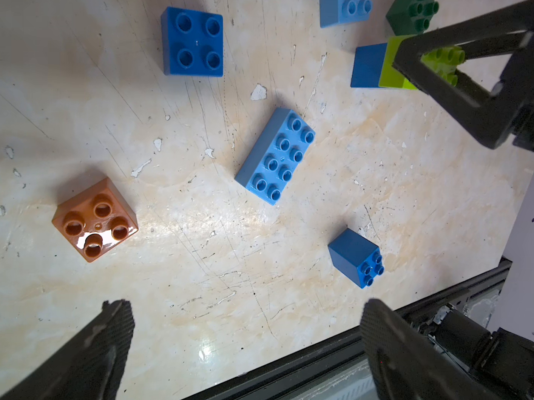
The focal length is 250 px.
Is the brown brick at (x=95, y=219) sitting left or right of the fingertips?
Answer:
It's left for the brown brick at (x=95, y=219).
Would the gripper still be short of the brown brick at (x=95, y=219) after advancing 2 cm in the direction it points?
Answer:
yes
